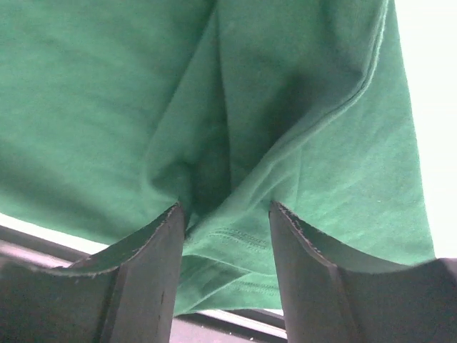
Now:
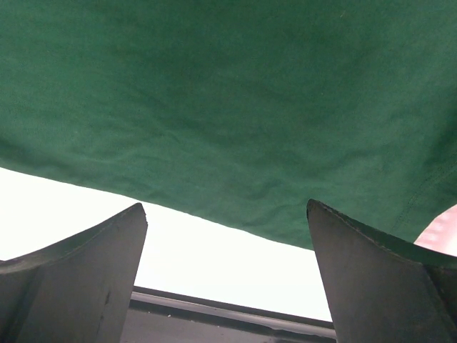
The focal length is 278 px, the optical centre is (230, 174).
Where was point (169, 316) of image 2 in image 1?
[251, 341]
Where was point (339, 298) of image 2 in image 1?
on the gripper
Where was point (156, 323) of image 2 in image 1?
out of view
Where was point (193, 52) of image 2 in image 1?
out of view
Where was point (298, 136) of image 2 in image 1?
out of view
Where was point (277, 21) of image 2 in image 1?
out of view
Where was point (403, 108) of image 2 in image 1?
out of view
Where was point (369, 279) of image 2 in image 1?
on the gripper
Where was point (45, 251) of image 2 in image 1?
on the gripper
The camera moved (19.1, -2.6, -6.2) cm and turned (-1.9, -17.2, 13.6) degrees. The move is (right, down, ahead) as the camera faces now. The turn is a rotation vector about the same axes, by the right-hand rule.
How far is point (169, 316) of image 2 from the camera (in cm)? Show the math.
In image 1: (251, 341)
Lens distortion: small
Without the rotation = (251, 341) rotated by (1.9, 17.2, -13.6) degrees = (380, 323)
Shift in x = 380 - 169 = 211 px
Pixels from centre = 380 - 230 = 150 px
Depth = (focal length × move right - pixels from centre × move ahead) / shift = (278 × 19.1 - 150 × (-6.2)) / 211 = (5309.8 - (-930)) / 211 = 6239.8 / 211 = 29.6 cm
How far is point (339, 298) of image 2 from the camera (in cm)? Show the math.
In image 1: it moves with the camera, so can't triangulate
Depth by eye ≈ 10.8 cm
